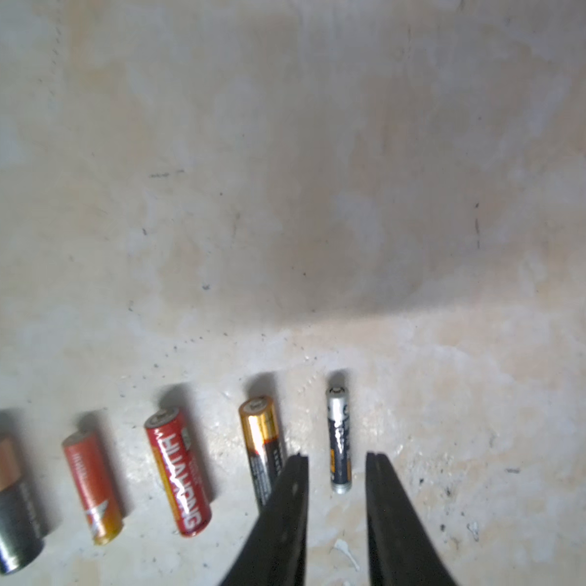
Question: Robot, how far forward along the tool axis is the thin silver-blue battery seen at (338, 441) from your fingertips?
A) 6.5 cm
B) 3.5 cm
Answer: B

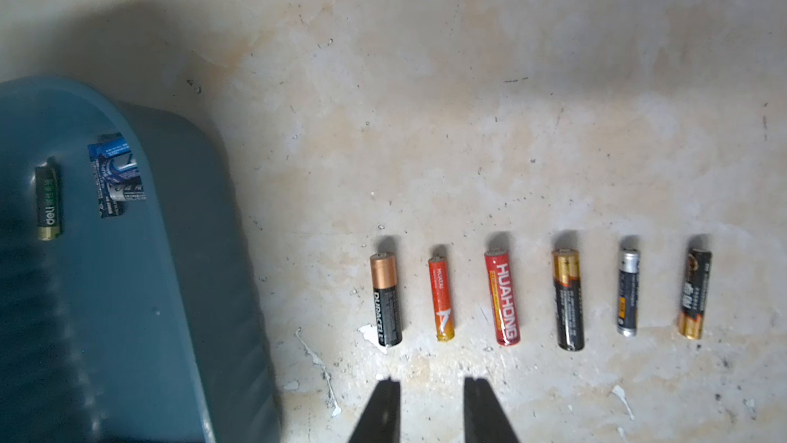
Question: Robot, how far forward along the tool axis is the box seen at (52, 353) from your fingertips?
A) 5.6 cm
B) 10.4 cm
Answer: B

